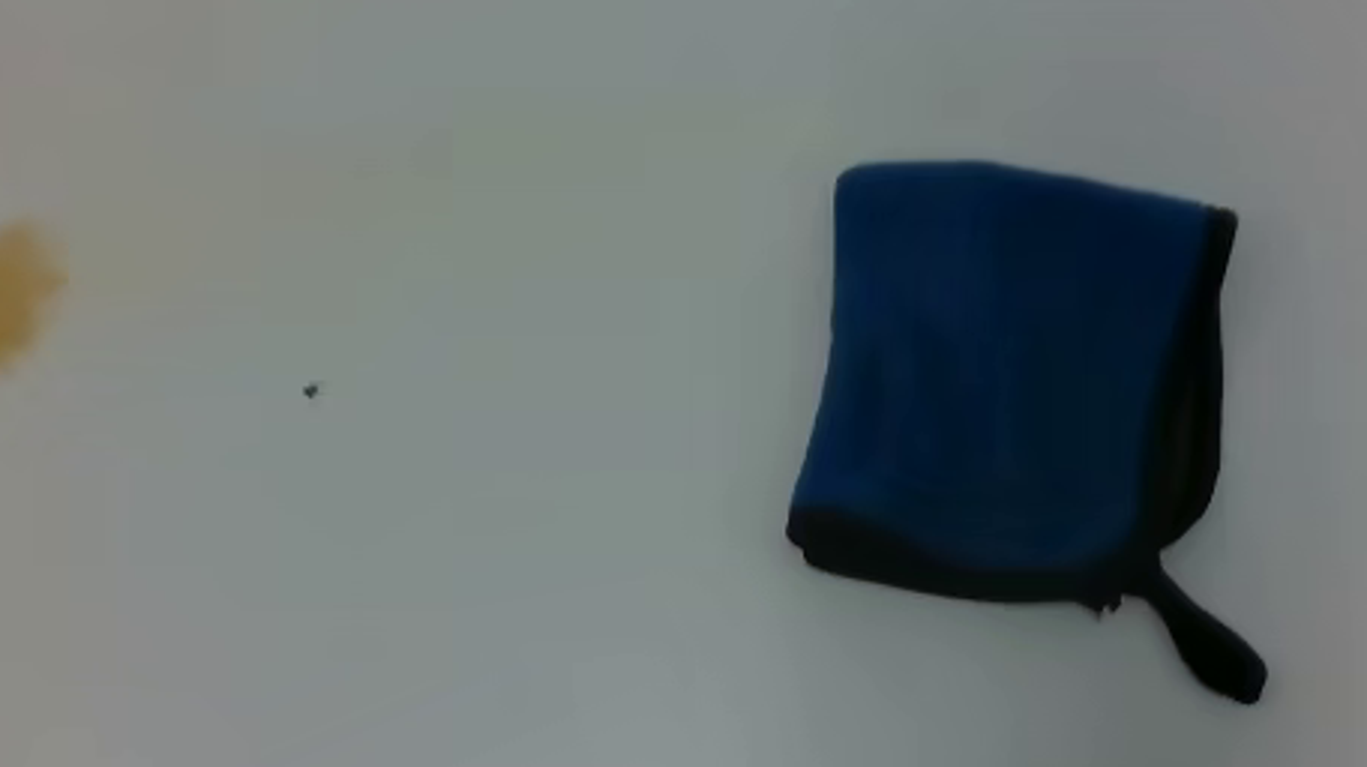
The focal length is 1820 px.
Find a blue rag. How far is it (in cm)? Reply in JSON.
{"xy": [1014, 438], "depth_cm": 48.6}
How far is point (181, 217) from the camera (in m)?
0.539
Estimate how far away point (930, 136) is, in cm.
53.1
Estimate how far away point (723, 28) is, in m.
0.548
